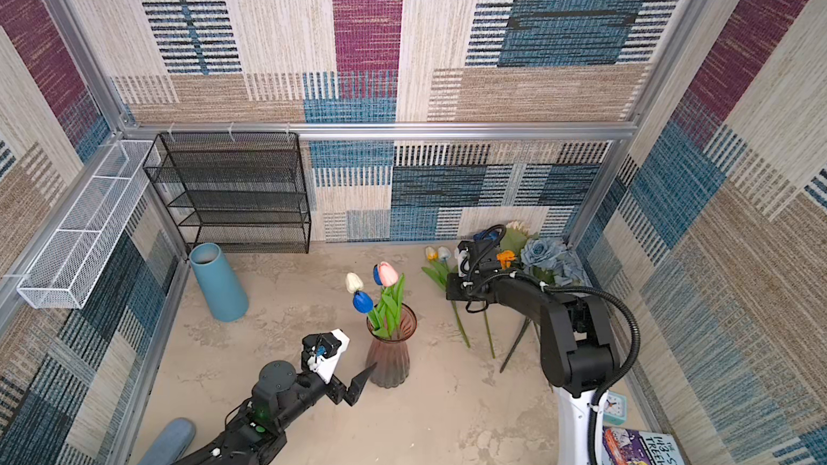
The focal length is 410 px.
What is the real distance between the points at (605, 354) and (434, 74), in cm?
66.5
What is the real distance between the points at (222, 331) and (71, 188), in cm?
44.9
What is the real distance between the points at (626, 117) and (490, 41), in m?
0.412
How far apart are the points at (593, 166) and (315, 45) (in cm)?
78.9
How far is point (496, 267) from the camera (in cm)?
88.2
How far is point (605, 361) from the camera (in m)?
0.599
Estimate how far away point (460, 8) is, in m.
0.791
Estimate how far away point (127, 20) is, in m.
0.791
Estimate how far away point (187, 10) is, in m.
0.778
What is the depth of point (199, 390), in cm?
94.3
